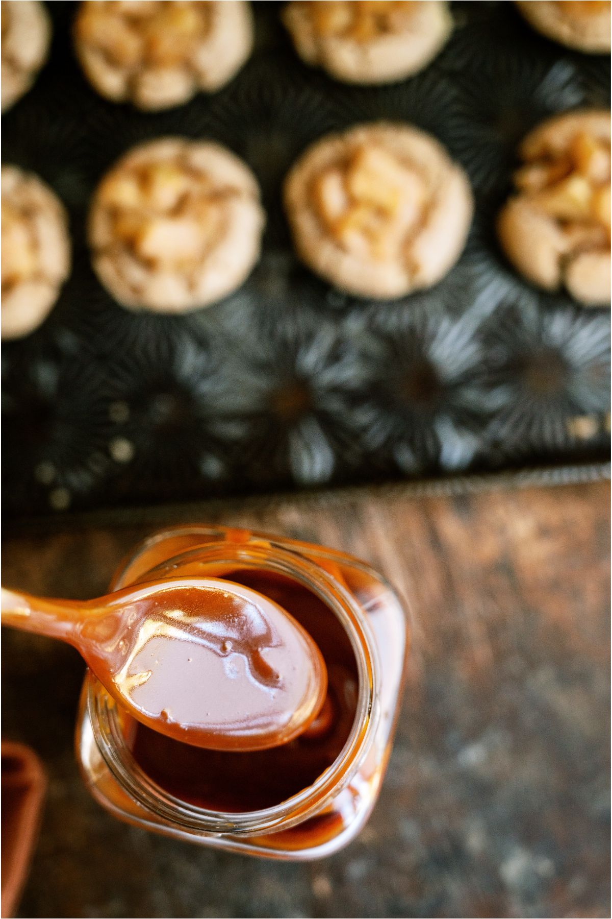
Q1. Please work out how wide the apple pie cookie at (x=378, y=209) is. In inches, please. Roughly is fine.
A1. 2 inches

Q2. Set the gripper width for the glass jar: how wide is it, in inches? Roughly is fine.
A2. The glass jar: about 3 inches.

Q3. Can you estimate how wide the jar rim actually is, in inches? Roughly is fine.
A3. About 3 inches.

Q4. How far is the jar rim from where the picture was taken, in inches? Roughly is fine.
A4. Estimated at 8 inches.

